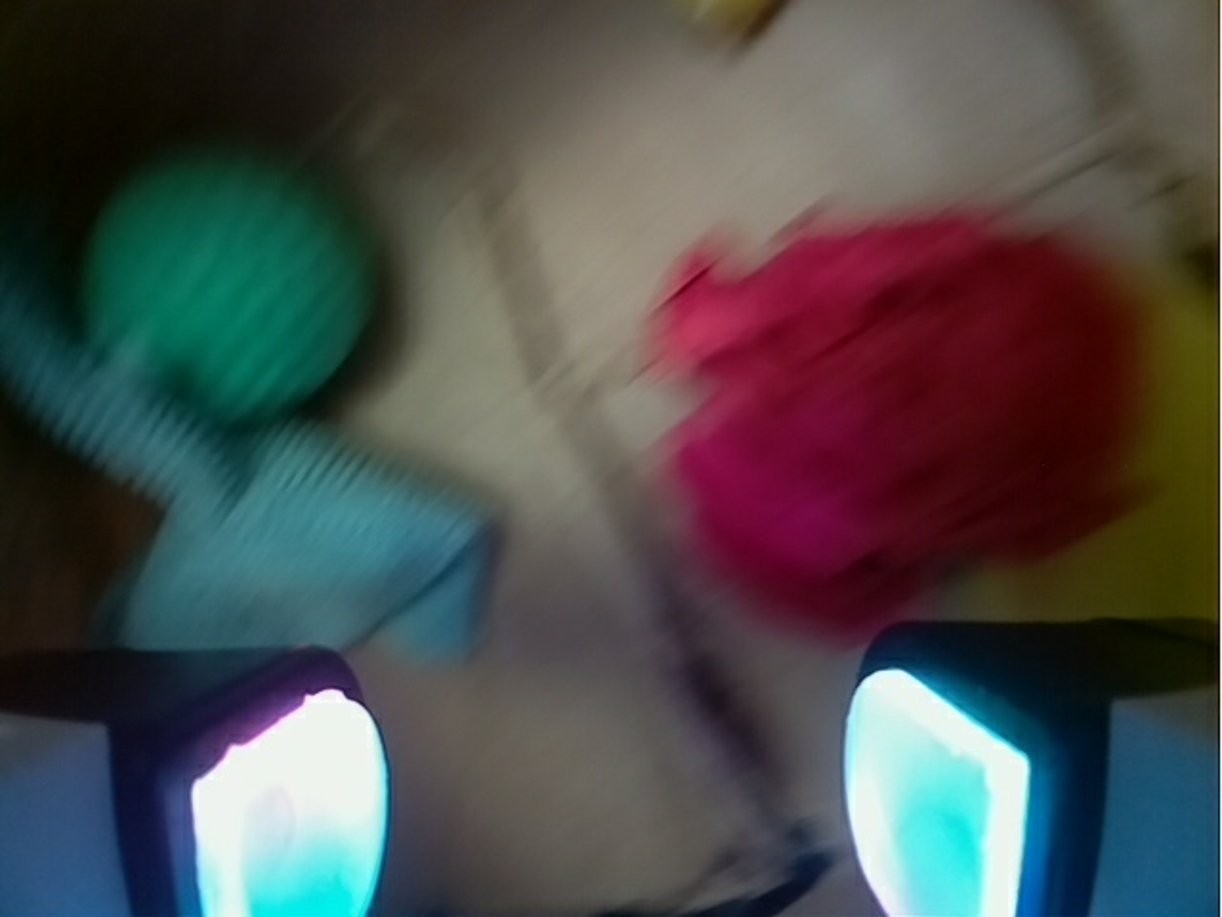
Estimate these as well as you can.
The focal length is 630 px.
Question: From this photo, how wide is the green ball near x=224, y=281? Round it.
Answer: It measures about 4 cm.

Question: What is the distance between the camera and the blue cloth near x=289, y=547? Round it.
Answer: Depth: 10 cm.

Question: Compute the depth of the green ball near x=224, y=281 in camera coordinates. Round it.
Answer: About 9 cm.

